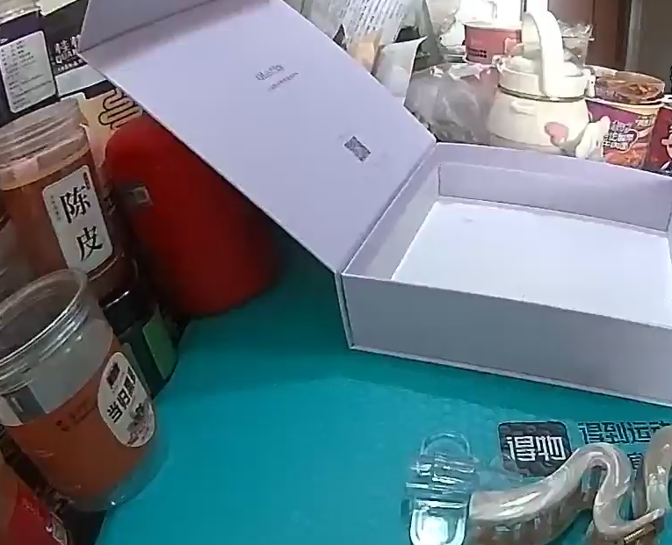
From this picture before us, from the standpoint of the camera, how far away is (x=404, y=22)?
0.62m

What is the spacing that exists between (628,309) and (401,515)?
225 millimetres

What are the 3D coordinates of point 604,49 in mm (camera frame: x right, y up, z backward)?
(1828, 1743, -3367)

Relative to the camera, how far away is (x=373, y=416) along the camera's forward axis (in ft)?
0.97

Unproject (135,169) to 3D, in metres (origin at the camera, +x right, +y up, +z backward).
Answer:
(-0.137, 0.075, -0.349)

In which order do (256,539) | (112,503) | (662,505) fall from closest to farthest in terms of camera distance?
(662,505) → (256,539) → (112,503)

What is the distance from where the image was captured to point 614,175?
422 millimetres

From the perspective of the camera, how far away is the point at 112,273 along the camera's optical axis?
31.6 cm

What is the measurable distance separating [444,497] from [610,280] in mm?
234

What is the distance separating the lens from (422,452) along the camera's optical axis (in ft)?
0.88

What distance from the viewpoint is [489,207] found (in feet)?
1.57

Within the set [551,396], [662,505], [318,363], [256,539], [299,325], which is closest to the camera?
[662,505]

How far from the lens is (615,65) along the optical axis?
339.3 centimetres

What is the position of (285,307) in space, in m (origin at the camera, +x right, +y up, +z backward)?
(-0.038, -0.025, -0.401)

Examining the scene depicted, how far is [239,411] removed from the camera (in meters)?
0.32

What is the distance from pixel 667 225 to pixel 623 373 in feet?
0.73

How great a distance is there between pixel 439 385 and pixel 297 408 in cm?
8.6

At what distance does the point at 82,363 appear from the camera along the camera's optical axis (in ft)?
0.79

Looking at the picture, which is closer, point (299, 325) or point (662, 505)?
point (662, 505)

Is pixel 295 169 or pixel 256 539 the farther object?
pixel 295 169

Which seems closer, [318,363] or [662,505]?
[662,505]

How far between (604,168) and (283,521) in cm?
38.2

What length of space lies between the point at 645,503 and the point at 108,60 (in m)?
0.38
